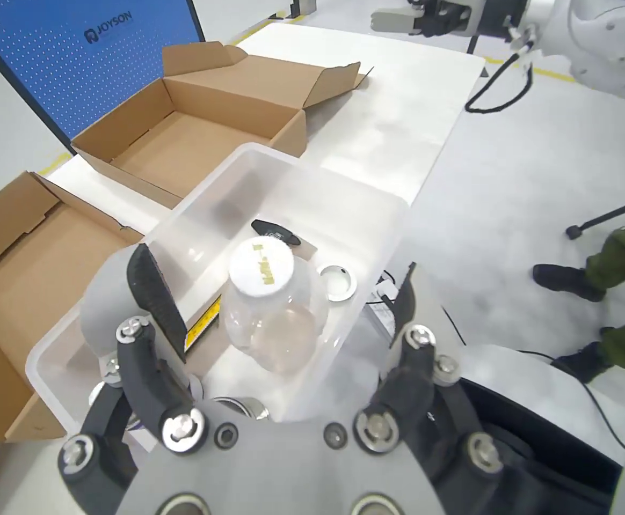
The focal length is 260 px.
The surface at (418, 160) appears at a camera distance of 0.41 m.
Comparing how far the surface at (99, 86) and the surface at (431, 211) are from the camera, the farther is the surface at (99, 86).
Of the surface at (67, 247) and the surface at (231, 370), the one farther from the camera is the surface at (67, 247).
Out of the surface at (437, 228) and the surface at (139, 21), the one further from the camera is the surface at (139, 21).
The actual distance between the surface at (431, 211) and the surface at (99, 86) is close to 2.46 m.
